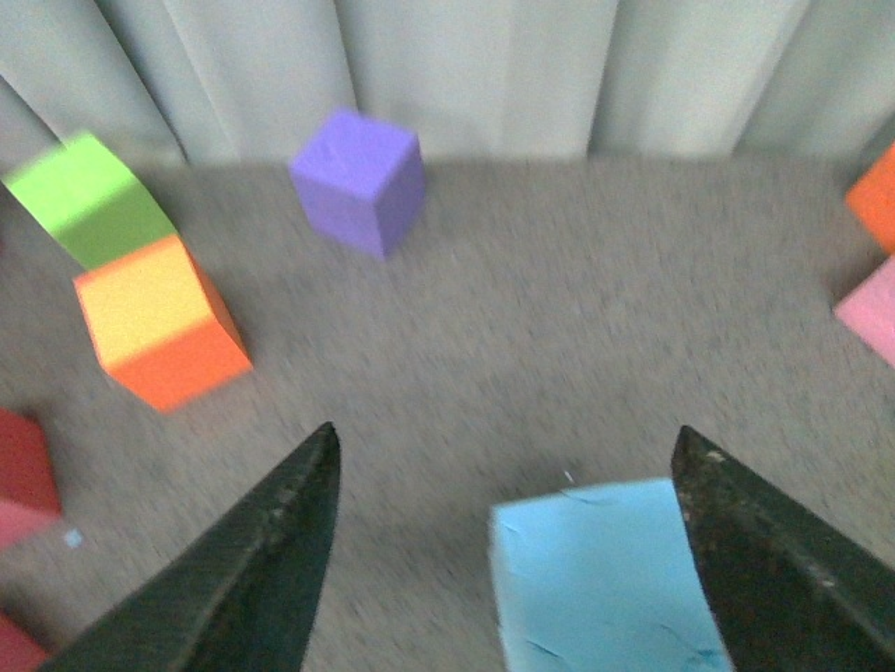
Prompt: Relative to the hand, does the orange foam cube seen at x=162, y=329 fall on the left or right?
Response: Left

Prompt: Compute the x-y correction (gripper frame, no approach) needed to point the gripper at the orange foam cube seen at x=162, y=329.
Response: 15.3 cm left, 6.7 cm down

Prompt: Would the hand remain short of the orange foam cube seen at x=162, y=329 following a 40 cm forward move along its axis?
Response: No

